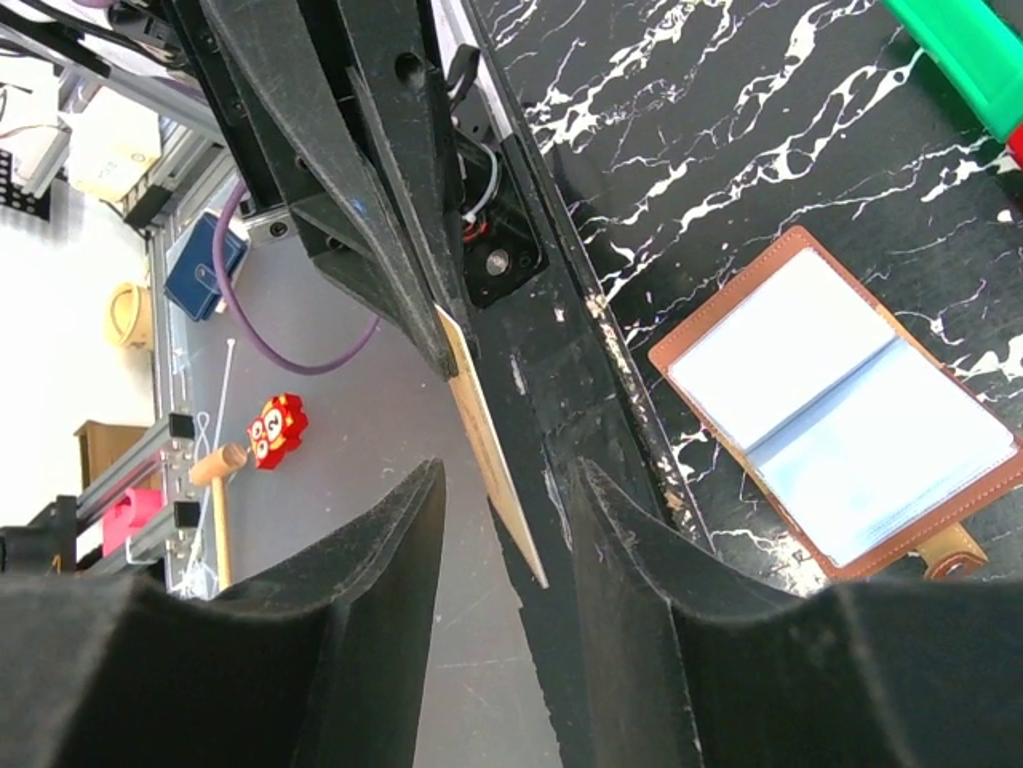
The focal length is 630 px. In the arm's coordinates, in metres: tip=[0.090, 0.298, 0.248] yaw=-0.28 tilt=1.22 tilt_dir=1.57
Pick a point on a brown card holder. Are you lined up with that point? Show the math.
Brown card holder: pixel (935, 535)
Going straight down, the gripper lands at: (773, 521)
Error right in the image ≈ 0.071 m
Error up in the image ≈ -0.009 m
Image right, in the arm's axes = (cos(yaw), sin(yaw)) = (cos(-0.28), sin(-0.28)) = (0.961, -0.276)
Image up, in the arm's axes = (-sin(yaw), cos(yaw)) = (0.276, 0.961)
Move = error right * image right + error up * image up = 0.071 * (0.961, -0.276) + (-0.009) * (0.276, 0.961) = (0.066, -0.028) m
Target = tip + move = (0.090, 0.298) + (0.066, -0.028) = (0.156, 0.270) m
Length of the move = sqrt(0.066^2 + (-0.028)^2) = 0.072 m
Lined up (within 0.02 m)? 0.072 >= 0.02, so no
